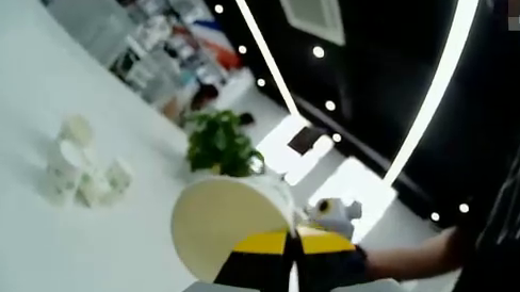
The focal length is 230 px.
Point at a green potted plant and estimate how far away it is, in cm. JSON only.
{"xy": [222, 143], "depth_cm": 74.3}
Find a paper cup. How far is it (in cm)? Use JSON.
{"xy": [226, 221], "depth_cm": 10.7}
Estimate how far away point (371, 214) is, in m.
4.806
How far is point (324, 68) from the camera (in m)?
3.684
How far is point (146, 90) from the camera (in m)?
2.336
